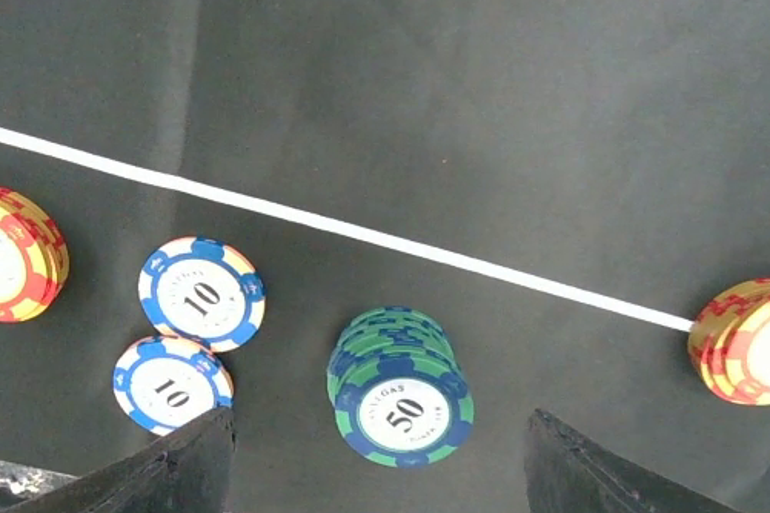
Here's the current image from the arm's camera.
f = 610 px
The physical width of the blue-and-white chip at [202, 292] comes out to 40 millimeters.
From where the picture was taken, the blue-and-white chip at [202, 292] is about 191 millimeters away.
